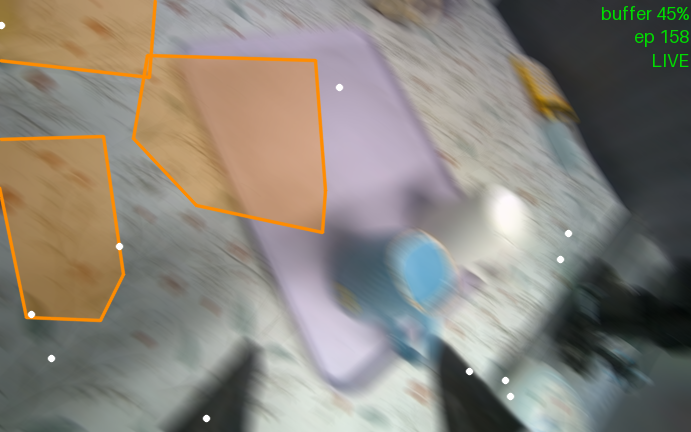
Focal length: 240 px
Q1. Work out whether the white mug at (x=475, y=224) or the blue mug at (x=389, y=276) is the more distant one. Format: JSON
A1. {"answer": "white mug"}

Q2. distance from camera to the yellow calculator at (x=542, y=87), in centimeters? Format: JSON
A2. {"answer_cm": 49.9}

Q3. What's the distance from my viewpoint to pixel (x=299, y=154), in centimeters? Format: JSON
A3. {"answer_cm": 28.3}

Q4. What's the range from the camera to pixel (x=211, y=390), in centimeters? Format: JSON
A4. {"answer_cm": 6.9}

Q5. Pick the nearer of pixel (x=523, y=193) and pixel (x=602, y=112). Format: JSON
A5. {"answer": "pixel (x=523, y=193)"}

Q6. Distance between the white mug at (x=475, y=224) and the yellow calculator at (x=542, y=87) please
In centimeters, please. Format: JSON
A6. {"answer_cm": 46.8}

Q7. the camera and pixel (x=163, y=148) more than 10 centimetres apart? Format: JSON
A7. {"answer": true}

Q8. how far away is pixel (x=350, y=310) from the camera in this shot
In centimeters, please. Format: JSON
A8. {"answer_cm": 22.1}

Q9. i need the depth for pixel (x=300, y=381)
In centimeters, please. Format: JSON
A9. {"answer_cm": 22.3}

